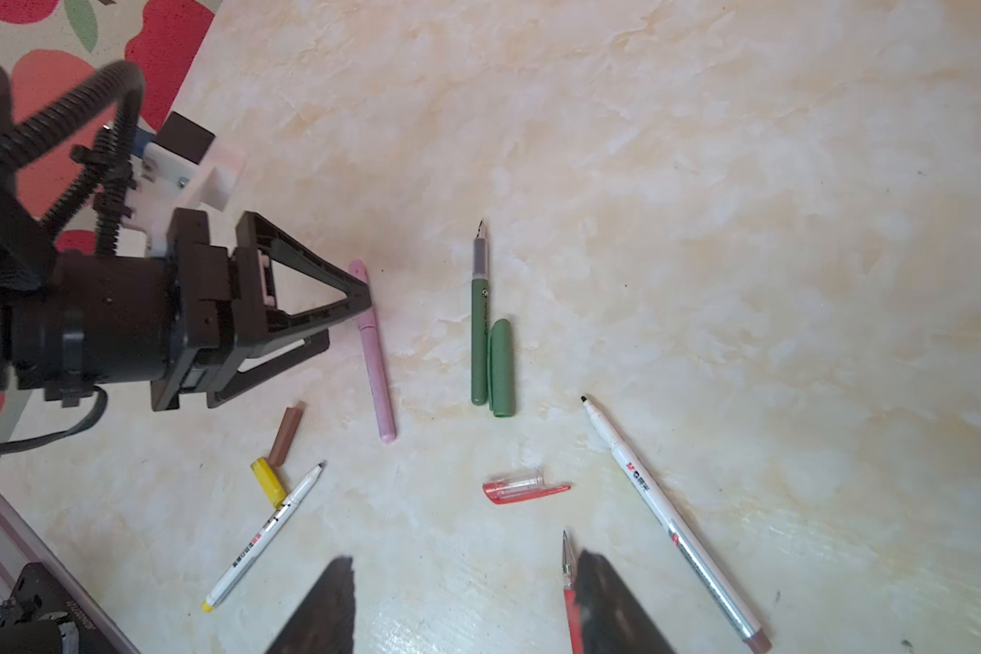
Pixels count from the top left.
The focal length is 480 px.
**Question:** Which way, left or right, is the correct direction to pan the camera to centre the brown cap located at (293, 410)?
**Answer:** Left.

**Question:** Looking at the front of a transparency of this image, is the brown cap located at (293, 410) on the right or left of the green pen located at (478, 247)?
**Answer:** Left.

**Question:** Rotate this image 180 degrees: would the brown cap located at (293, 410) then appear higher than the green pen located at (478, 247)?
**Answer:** Yes.

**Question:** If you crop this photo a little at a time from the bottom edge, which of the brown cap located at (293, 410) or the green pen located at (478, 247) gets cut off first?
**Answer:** The brown cap.

